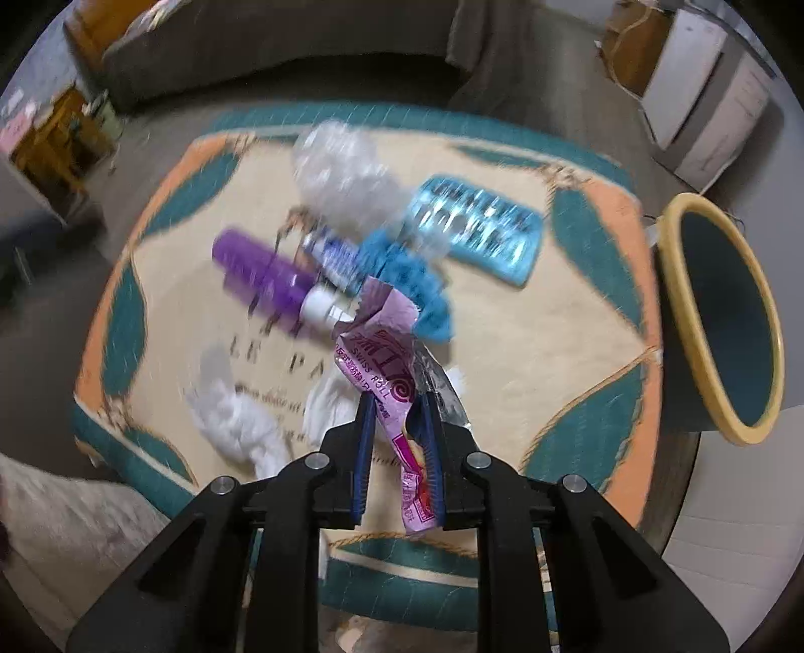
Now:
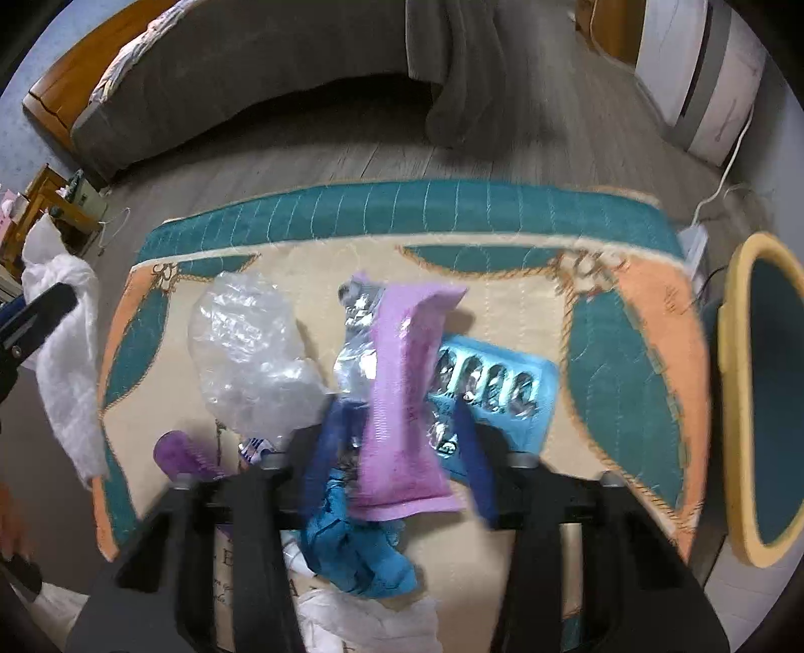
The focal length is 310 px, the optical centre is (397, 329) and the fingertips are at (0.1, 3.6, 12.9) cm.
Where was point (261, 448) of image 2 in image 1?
[327, 238]
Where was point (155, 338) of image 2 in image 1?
[218, 184]
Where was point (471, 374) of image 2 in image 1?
[488, 207]
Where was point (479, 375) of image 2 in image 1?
[494, 209]
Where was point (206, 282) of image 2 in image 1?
[286, 145]
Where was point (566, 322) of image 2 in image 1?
[549, 198]
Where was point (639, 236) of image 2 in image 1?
[601, 170]
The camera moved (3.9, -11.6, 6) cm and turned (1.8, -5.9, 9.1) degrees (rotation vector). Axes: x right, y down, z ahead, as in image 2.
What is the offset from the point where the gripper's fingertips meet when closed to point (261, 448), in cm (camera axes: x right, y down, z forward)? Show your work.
Same point in image 1: (327, 238)
Lens distortion: too large to triangulate
Depth: about 15.1 cm
Right of the camera: about -7.6 cm
Down from the camera: about 6.7 cm
Offset = (right, down, depth) - fingertips = (-7.6, 6.7, 15.1) - (0.1, 3.6, 12.9) = (-7.7, 3.1, 2.2) cm
Would closing now pinch that exact spot? no
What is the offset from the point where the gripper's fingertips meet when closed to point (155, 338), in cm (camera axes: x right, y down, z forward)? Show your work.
Same point in image 1: (218, 184)
Lens distortion: too large to triangulate
Depth: about 20.5 cm
Right of the camera: about -20.7 cm
Down from the camera: about 0.8 cm
Offset = (right, down, depth) - fingertips = (-20.7, 0.8, 20.5) - (0.1, 3.6, 12.9) = (-20.8, -2.8, 7.6) cm
Would closing now pinch that exact spot? no
